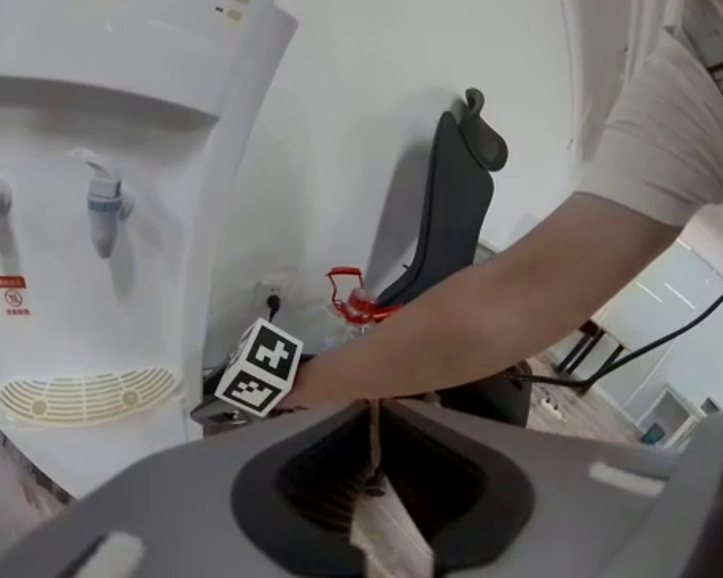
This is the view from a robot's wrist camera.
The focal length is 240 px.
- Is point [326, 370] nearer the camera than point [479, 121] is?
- yes
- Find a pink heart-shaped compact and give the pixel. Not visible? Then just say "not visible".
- not visible
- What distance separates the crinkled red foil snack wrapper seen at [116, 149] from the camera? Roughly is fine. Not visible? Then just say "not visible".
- not visible
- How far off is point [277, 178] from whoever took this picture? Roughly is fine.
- approx. 462 mm
